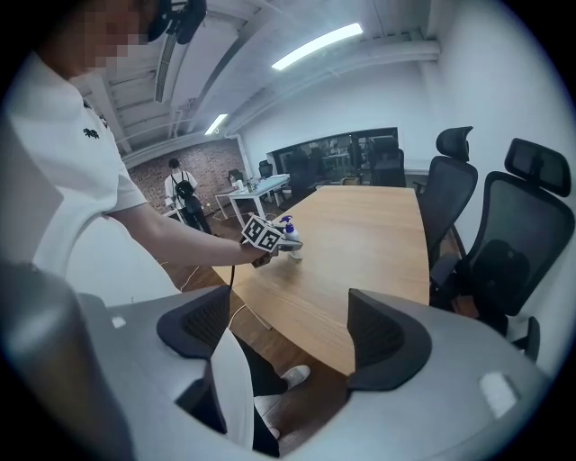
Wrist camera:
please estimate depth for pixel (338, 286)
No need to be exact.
0.3 meters
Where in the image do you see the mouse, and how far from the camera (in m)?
No mouse in this image
